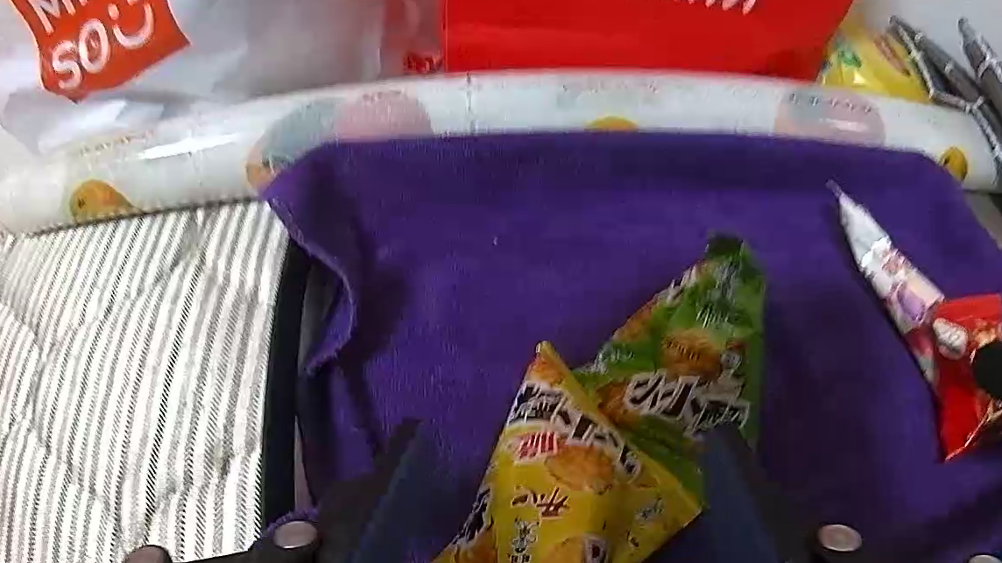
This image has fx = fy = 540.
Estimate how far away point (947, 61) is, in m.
0.332
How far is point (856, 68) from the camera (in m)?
0.305
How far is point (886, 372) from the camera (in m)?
0.203
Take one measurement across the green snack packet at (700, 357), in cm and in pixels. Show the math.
True size ≈ 5.0 cm
Opposite edges: (647, 302), (757, 416)
Apparent size = √((757 - 647)² + (416 - 302)²) = 158 px
